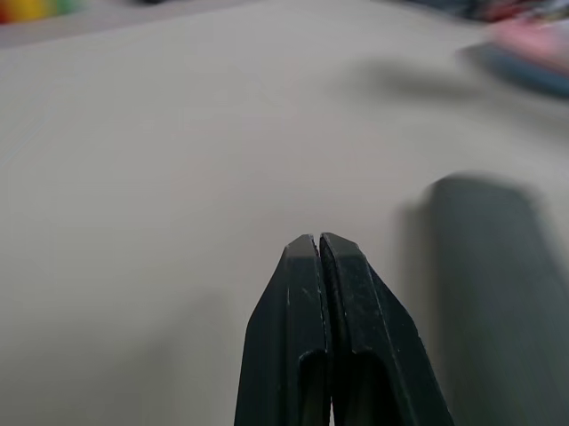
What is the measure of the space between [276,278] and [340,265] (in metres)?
0.014

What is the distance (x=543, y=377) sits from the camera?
0.125 m

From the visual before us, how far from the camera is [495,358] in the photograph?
130 millimetres

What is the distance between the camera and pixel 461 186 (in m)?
0.205

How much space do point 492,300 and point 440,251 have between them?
37 mm

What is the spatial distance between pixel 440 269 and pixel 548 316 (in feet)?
0.152

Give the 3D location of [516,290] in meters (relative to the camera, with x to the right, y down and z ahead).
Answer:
(0.101, 0.033, 0.153)

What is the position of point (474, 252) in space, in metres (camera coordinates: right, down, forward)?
(0.091, 0.018, 0.169)

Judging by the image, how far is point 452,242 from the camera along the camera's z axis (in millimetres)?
178

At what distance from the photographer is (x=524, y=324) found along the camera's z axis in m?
0.141

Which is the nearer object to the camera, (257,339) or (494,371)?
(257,339)

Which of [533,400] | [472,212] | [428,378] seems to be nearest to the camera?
[428,378]

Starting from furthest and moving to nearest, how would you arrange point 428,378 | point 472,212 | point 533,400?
1. point 472,212
2. point 533,400
3. point 428,378

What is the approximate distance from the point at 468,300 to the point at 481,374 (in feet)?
0.108

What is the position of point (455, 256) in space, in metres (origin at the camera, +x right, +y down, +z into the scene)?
(0.083, 0.020, 0.171)

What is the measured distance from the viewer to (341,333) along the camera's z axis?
6.2 centimetres

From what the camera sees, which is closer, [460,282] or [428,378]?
[428,378]

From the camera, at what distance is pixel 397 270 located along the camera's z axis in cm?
18.9

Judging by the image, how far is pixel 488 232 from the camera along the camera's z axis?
17.9cm

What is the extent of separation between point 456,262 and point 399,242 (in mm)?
39

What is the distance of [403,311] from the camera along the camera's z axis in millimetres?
67

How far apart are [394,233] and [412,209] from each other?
0.028 m

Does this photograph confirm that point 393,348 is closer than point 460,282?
Yes
